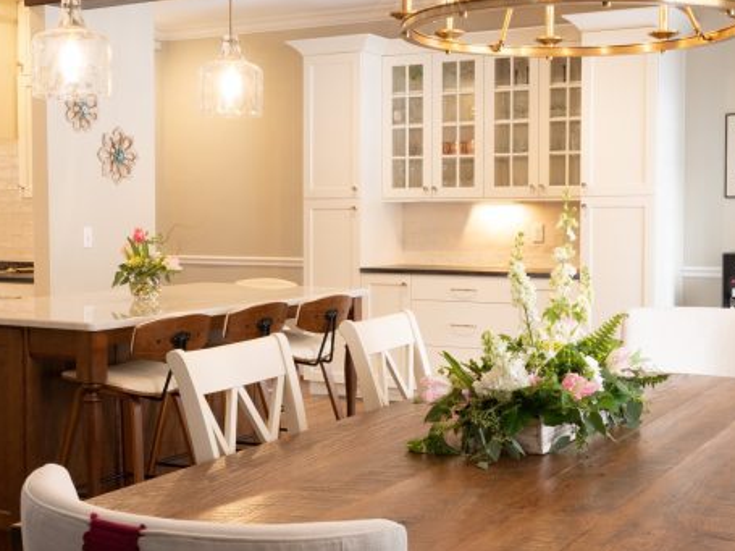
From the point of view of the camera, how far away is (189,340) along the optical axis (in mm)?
3874

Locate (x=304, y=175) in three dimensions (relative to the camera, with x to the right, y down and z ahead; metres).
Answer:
(-0.42, -0.66, 7.34)

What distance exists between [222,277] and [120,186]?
196cm

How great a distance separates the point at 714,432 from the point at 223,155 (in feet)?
19.3

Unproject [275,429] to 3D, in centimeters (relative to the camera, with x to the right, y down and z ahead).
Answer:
(-22, 37, 270)

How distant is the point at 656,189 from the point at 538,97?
95cm

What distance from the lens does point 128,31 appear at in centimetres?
613

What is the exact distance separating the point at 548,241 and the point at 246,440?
272 centimetres

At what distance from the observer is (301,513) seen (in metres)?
1.75

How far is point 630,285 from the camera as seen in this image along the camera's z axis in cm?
640

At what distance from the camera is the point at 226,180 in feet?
25.9

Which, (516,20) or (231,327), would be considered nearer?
(231,327)

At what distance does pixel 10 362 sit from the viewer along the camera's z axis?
3914 mm

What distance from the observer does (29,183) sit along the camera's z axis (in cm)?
664

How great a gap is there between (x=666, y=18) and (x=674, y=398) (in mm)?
950

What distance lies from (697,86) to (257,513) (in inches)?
223

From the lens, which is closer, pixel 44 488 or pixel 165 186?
pixel 44 488

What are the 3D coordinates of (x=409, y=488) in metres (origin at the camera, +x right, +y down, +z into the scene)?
(0.07, 0.37, 1.93)

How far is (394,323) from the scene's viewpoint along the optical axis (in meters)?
3.09

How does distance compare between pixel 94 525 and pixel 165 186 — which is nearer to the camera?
pixel 94 525

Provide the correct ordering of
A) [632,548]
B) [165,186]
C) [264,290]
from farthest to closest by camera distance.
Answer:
[165,186], [264,290], [632,548]

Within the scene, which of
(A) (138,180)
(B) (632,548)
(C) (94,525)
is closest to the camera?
(C) (94,525)

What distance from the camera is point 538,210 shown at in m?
7.05
